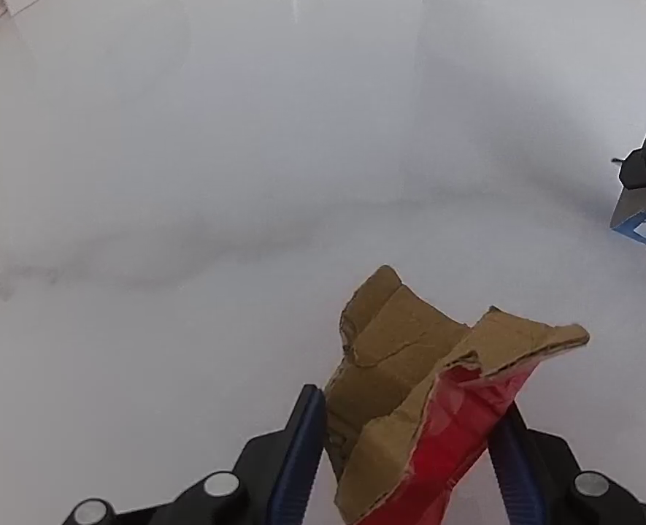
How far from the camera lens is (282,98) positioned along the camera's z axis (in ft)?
0.791

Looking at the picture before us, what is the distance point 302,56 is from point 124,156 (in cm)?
12.1

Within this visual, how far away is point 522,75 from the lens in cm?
24.8

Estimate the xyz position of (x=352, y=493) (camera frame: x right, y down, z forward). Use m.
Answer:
(0.005, 0.050, 0.089)

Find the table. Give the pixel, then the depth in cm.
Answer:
(265, 126), 23.1 cm

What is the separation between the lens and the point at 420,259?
7.42 inches

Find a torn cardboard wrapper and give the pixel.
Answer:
(419, 395)

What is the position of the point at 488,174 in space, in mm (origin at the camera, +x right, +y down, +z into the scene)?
(80, -44, 209)

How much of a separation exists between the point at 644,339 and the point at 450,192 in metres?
0.116

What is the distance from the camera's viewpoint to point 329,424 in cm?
11.2

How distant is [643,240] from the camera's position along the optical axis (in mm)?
170

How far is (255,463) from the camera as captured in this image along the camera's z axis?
0.086 meters

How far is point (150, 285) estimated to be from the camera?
0.191 m

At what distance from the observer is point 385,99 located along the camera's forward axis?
237 mm

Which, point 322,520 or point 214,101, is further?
point 214,101

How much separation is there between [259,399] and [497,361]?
102 mm

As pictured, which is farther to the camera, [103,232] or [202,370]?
[103,232]

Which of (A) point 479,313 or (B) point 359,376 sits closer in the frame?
(B) point 359,376

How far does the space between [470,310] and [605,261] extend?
0.250 feet
